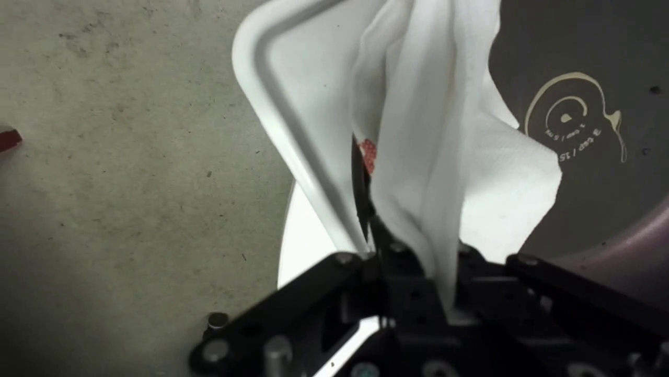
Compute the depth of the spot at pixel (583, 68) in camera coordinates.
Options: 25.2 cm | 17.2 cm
25.2 cm
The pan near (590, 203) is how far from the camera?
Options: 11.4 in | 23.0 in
11.4 in
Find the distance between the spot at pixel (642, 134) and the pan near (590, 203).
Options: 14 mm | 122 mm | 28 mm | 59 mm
59 mm
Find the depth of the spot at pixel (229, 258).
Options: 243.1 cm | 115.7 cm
115.7 cm
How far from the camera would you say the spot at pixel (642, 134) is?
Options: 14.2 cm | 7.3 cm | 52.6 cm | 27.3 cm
27.3 cm
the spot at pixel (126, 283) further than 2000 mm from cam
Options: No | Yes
No
